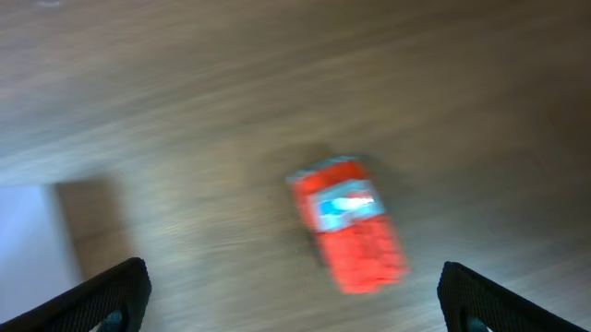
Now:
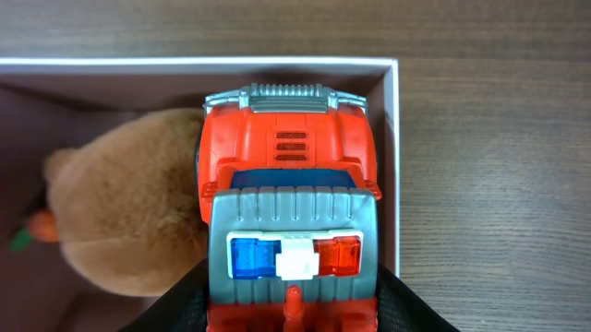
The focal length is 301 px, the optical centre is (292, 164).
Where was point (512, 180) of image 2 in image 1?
[167, 192]
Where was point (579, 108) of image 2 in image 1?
[197, 128]
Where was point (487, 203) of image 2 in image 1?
[155, 214]
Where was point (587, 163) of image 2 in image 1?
[214, 163]
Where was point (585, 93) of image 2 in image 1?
[198, 116]
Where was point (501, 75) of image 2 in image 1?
[138, 122]
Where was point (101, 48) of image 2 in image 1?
out of view
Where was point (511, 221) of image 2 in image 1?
[175, 221]
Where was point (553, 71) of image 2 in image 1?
[172, 108]
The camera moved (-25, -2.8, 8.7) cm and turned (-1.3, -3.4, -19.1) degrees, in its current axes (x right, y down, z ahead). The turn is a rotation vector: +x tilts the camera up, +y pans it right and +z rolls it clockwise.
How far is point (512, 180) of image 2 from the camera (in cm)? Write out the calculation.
Same point in image 1: (167, 192)
Lens distortion: small
Without the rotation = (167, 192) rotated by (1.3, 3.4, 19.1) degrees = (186, 146)
Shift in x = 186 - 512 = -326 px
Pixels from centre = 186 - 292 = -106 px
Depth = (focal length * move right - pixels from centre * move ahead) / shift = (301 * (-25) - (-106) * 8.7) / (-326) = (-7525 - (-922.2)) / (-326) = -6602.8 / (-326) = 20.3 cm
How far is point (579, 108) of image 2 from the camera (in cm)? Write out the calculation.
Same point in image 1: (197, 128)
Lens distortion: small
Without the rotation = (197, 128) rotated by (1.3, 3.4, 19.1) degrees = (233, 96)
Shift in x = 233 - 579 = -346 px
Pixels from centre = 233 - 292 = -59 px
Depth = (focal length * move right - pixels from centre * move ahead) / shift = (301 * (-25) - (-59) * 8.7) / (-346) = (-7525 - (-513.3)) / (-346) = -7011.7 / (-346) = 20.3 cm
